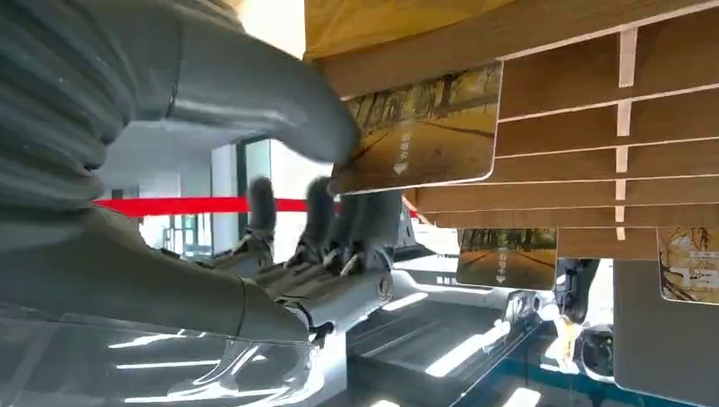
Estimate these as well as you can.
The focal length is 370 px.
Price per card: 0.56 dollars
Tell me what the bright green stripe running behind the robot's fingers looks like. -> The stripe is red, not green.
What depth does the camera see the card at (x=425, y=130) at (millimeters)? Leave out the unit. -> 113
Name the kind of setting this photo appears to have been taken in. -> A bright indoor space
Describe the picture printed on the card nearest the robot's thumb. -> It shows a scene of trees with golden-brown ground, along with some small white writing.
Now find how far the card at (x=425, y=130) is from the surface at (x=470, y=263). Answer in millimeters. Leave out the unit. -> 135
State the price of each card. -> Each card costs 0.56 dollars.
